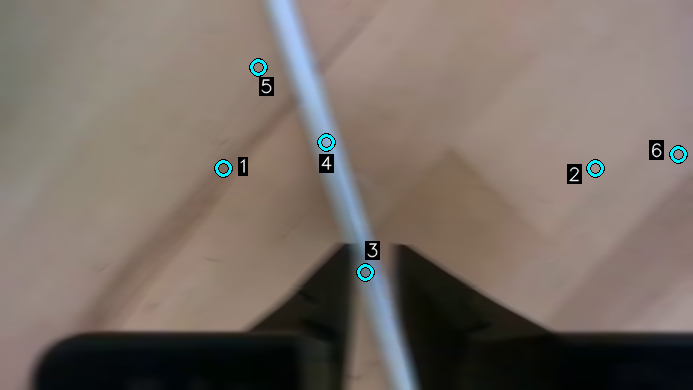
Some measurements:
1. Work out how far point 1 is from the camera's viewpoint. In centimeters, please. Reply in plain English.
Measured from the camera, point 1 is 11.6 cm away.
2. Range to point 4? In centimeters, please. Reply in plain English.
Point 4 is at a depth of 11.5 cm.
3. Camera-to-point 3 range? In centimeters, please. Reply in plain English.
From the lens, point 3 is about 11.9 cm away.
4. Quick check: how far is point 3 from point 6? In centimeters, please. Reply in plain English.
Measured point to point, point 3 and point 6 are 11.2 cm apart.
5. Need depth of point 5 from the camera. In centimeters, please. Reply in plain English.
From the viewpoint of this photo, point 5 is 11.1 cm away.
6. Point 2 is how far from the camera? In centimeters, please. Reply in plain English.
From where the picture was taken, point 2 is about 11.7 cm away.
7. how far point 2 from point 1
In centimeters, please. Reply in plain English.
Going straight from point 2 to point 1 covers 12.5 cm.
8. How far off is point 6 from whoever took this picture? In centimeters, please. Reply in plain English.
The camera sees point 6 at a depth of 11.7 cm.
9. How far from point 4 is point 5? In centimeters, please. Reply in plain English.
The distance of point 5 from point 4 is about 3.2 cm.
